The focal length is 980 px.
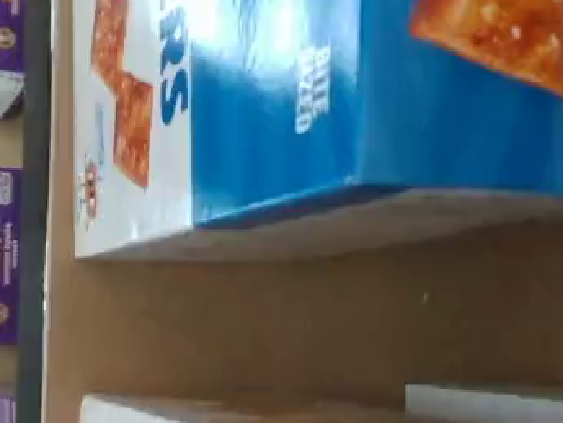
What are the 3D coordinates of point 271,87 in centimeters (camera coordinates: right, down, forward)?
(-0.2, -2.2, 17.4)

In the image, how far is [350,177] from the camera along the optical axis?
143mm

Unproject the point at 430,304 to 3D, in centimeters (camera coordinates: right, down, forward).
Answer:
(5.9, 3.7, 38.9)

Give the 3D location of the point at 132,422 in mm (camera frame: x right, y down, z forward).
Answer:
(-40, 57, 260)

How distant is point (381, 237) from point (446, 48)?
11.3 centimetres

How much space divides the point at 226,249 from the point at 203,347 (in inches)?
3.11

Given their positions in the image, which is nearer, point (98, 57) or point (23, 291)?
point (98, 57)

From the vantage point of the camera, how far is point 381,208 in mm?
174

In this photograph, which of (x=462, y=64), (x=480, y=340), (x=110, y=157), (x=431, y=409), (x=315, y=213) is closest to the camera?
(x=462, y=64)

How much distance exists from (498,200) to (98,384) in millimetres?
210

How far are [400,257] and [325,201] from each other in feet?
0.753

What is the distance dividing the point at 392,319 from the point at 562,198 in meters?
0.234

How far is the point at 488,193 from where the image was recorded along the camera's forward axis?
0.148 m

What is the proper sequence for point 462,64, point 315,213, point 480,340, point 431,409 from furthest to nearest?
1. point 480,340
2. point 431,409
3. point 315,213
4. point 462,64

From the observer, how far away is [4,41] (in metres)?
0.792

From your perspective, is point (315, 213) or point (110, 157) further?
point (110, 157)

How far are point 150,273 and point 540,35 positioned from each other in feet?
0.718

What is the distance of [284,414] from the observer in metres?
0.252

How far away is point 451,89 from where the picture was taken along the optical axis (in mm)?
143

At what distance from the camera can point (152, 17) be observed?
24.5 centimetres

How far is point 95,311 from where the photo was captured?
33.6cm

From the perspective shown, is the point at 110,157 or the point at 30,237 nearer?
the point at 110,157

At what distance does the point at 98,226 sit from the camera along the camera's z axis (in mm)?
301
